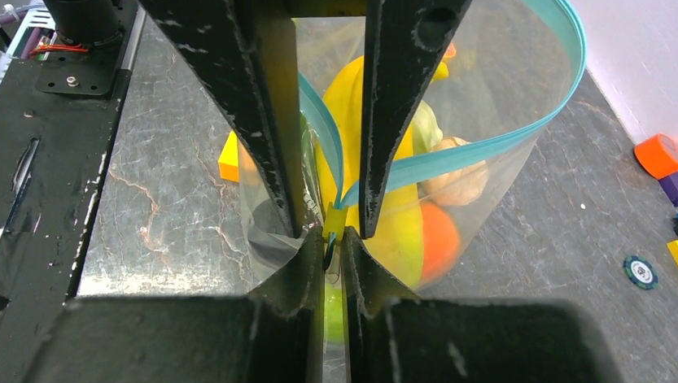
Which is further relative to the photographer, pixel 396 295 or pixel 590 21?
pixel 590 21

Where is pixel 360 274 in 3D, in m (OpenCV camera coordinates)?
(0.006, 0.022, 0.092)

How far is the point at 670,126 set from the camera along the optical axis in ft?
1.687

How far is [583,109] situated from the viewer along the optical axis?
0.546m

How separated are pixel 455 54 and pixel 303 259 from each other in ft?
1.813

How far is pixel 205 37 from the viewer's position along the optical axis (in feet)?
0.232

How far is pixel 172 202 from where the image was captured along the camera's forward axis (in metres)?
0.342

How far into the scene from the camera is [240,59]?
75 mm

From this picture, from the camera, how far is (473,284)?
14.22 inches

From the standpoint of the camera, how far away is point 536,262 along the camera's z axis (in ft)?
1.278

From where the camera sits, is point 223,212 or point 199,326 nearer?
point 199,326

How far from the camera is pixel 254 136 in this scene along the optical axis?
93mm

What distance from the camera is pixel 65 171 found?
33.4 centimetres

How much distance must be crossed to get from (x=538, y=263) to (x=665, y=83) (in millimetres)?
380

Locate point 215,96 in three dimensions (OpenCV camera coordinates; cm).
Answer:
(-2.9, -2.3, 8.3)

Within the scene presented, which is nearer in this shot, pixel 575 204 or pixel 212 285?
pixel 212 285

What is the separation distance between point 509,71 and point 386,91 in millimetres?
574

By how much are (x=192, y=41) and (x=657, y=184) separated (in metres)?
0.638

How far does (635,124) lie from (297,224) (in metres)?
0.652

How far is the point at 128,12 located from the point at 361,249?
0.495 m

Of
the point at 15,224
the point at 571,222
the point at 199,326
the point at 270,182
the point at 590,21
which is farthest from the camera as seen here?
the point at 590,21

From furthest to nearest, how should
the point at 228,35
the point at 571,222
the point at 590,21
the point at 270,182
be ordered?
the point at 590,21, the point at 571,222, the point at 270,182, the point at 228,35

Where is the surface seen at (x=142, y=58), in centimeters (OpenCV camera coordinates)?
(-23.9, -16.3, 42.6)
